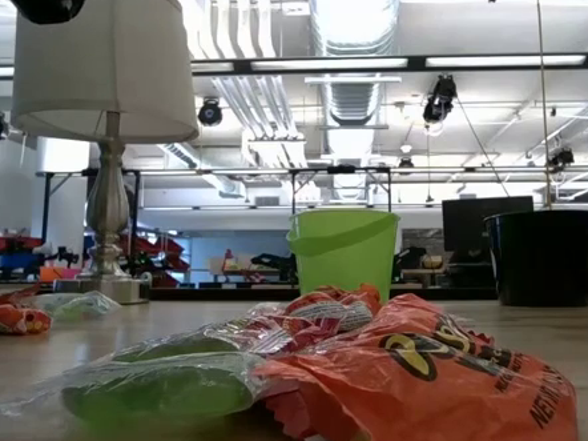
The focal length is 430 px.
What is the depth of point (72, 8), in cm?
41.6
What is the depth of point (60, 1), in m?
0.414
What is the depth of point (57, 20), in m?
0.403
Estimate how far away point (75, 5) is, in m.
0.418
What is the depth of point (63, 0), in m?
0.415
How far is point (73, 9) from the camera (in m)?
0.418
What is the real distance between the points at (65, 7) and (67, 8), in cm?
0.1
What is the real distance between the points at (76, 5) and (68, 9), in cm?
0.9
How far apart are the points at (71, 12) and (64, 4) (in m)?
0.009
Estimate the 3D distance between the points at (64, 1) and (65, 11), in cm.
0.9
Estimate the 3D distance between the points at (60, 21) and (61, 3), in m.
0.026
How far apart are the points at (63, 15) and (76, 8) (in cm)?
2.5
